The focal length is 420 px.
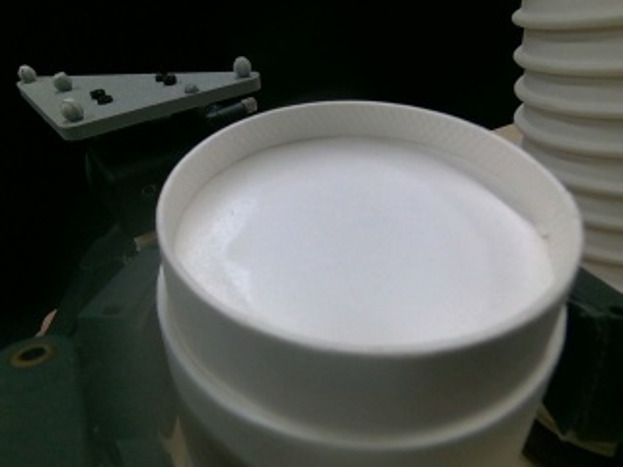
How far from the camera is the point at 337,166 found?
82 mm

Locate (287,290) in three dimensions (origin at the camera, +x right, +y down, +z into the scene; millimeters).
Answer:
(-4, 8, 62)

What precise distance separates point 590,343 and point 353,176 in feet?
0.16

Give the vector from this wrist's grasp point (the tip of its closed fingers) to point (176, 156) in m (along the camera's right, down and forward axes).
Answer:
(-0.052, -0.032, 0.028)

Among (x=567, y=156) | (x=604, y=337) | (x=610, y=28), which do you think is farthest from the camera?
(x=567, y=156)

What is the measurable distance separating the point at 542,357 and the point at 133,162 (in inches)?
4.85

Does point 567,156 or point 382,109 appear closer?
point 382,109

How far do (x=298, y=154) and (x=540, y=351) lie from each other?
54 millimetres

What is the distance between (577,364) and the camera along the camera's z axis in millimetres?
75

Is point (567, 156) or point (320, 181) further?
point (567, 156)

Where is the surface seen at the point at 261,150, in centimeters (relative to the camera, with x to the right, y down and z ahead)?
(-1.0, -1.7, 8.6)

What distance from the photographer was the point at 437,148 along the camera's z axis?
0.09m

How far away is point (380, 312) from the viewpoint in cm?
6.0

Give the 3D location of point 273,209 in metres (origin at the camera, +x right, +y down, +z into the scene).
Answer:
(-0.007, -0.004, 0.074)

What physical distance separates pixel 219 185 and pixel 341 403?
0.04 m

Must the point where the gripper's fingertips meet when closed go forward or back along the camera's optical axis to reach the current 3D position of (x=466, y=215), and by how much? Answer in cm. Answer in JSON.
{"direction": "back", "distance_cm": 3.9}

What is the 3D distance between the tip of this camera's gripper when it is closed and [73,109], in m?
0.09

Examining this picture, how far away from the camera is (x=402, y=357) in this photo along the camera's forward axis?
0.154 ft

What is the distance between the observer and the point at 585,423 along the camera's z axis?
7.5cm

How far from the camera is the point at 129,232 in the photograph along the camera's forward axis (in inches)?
5.84

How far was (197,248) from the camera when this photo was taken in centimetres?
6.7

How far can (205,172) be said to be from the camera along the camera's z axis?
7.8 centimetres

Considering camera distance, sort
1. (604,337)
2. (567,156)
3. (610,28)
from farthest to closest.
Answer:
(567,156) > (610,28) > (604,337)

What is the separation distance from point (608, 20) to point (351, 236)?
0.10m

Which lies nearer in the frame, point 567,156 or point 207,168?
point 207,168

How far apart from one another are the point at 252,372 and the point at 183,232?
0.091 feet

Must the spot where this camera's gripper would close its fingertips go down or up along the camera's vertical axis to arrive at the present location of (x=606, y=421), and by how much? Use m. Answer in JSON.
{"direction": "down", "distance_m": 0.027}
